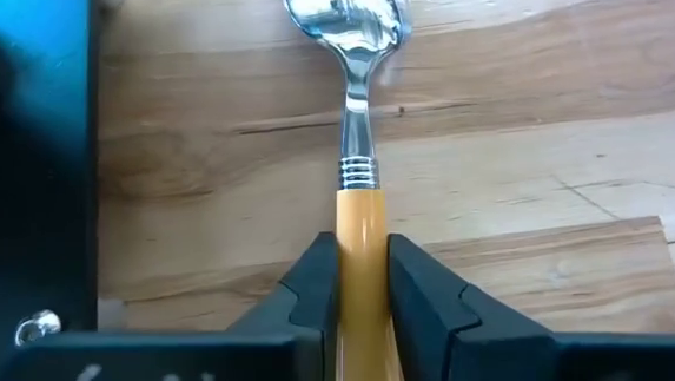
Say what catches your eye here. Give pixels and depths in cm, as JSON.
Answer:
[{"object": "spoon", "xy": [352, 150], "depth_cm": 9.9}]

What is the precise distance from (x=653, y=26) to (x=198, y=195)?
14.7cm

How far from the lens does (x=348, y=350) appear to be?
88 mm

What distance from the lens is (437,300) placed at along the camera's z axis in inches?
2.70

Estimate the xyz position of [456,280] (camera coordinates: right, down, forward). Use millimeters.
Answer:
(24, 18, 77)

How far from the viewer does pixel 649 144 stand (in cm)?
11.2

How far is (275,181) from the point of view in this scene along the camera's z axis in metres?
0.110

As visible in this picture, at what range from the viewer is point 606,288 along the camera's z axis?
0.105 m

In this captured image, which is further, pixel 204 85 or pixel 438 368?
pixel 204 85

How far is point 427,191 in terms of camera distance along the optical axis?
0.109 meters

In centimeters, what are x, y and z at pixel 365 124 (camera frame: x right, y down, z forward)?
(0.7, -1.8, 10.2)

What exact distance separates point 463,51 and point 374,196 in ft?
0.187

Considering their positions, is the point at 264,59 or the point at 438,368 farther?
the point at 264,59

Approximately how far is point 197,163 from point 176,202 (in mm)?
13

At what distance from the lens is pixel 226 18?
0.389ft

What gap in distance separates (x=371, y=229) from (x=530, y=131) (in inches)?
2.31

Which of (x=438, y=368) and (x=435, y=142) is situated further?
(x=435, y=142)

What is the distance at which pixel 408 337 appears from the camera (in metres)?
0.079
